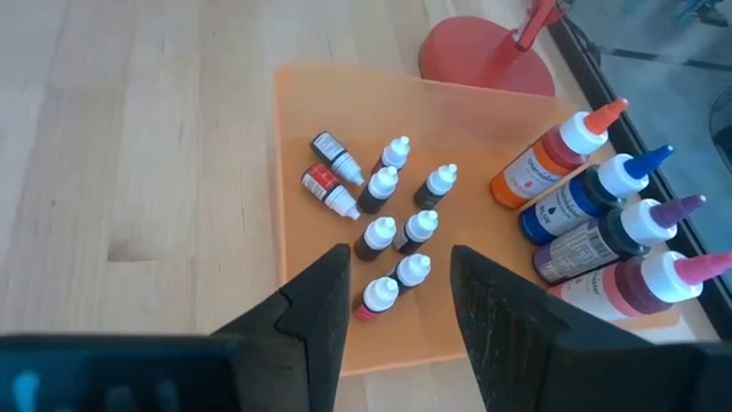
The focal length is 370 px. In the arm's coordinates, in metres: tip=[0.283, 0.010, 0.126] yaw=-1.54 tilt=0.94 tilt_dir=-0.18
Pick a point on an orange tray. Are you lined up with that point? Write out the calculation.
Orange tray: pixel (361, 353)
Where the gripper would land if lowered vertically: (320, 351)
Offset right in the image ≈ 0.026 m
Offset up in the image ≈ 0.000 m
Image right, in the arm's axes = (cos(yaw), sin(yaw)) = (cos(-1.54), sin(-1.54)) = (0.031, -1.000)
Image up, in the arm's axes = (-sin(yaw), cos(yaw)) = (1.000, 0.031)
Move = offset right × image right + offset up × image up = 0.026 × (0.031, -1.000) + 0.000 × (1.000, 0.031) = (0.001, -0.026) m
Goal = tip + move = (0.283, 0.010) + (0.001, -0.026) = (0.284, -0.016) m
Distance to move = √(0.001² + (-0.026)²) = 0.026 m
Lined up (within 0.02 m)? 0.026 ≥ 0.02, so no
